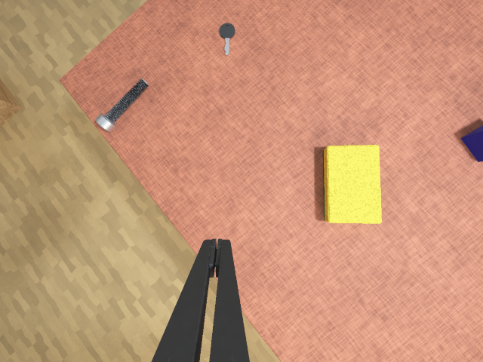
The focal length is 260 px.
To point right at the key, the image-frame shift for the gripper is up.
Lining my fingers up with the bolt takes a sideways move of 19.3 centimeters to the left.
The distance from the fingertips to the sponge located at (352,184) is 32.1 centimeters.
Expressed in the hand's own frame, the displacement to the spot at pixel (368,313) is 20.3 centimeters to the right, 28.5 centimeters down and 17.2 centimeters forward.
